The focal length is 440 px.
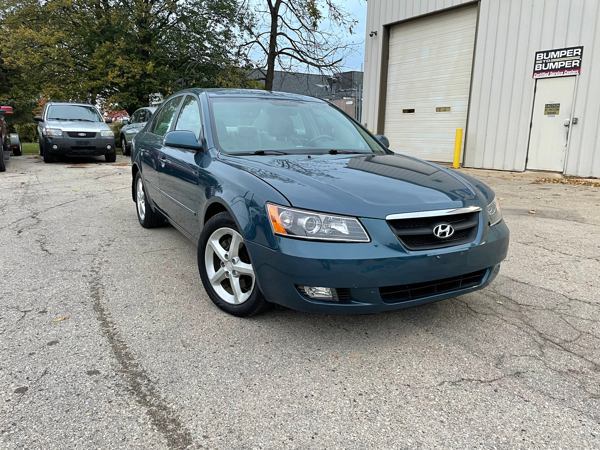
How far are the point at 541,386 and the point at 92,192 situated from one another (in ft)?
25.7

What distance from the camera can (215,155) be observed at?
328 cm

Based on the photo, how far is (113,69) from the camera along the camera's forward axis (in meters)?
18.2

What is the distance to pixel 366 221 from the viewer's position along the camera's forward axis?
7.77 feet

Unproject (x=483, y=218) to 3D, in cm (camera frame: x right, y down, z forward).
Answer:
(113, -4, 272)

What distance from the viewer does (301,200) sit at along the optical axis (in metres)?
2.44

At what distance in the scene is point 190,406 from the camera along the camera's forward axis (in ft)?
6.73

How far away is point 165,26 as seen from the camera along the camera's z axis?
2061 centimetres

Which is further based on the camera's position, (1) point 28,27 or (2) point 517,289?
(1) point 28,27

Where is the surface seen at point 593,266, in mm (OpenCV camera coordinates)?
(2724, 384, 4098)

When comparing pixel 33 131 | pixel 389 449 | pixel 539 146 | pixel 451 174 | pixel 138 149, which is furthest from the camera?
pixel 33 131

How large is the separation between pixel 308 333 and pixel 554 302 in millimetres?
1896

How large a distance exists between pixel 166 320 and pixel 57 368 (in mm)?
728

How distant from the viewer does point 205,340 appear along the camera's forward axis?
2.66m

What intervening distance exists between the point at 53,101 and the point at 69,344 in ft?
44.2

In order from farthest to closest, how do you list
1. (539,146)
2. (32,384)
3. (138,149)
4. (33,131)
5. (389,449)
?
(33,131) → (539,146) → (138,149) → (32,384) → (389,449)

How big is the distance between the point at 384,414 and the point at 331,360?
1.70ft

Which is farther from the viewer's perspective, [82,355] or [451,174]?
[451,174]

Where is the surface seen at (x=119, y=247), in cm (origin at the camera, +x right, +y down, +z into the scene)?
(-188, 23, 461)

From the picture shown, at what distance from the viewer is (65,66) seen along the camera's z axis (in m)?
19.1

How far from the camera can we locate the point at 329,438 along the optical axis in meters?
1.86

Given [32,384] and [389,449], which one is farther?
[32,384]

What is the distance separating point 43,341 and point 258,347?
1272 mm
